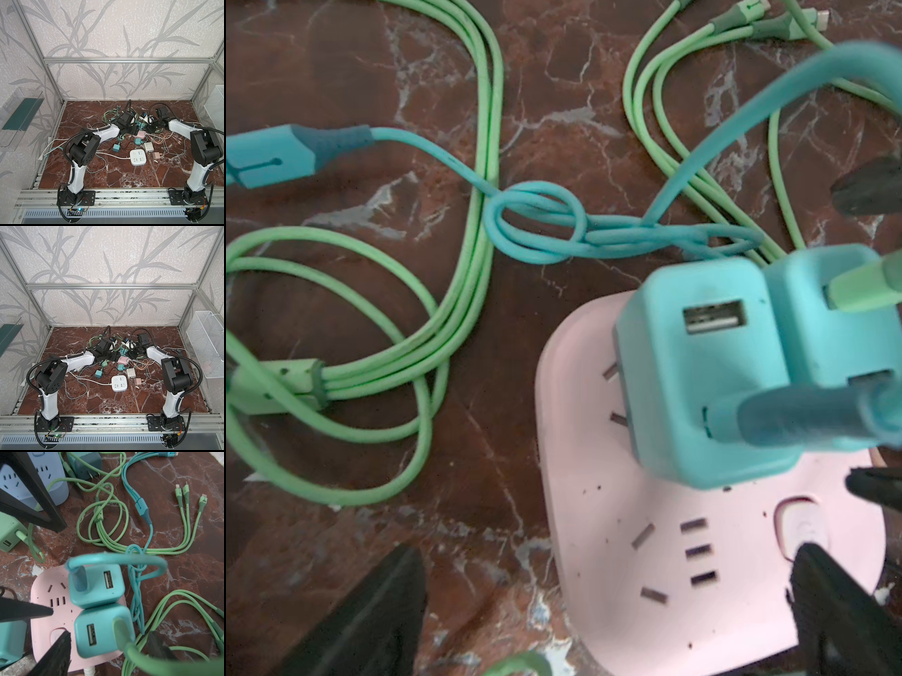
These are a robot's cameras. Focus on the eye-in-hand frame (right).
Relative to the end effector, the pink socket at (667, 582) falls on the right.
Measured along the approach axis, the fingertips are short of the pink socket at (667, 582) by 0.017 m.
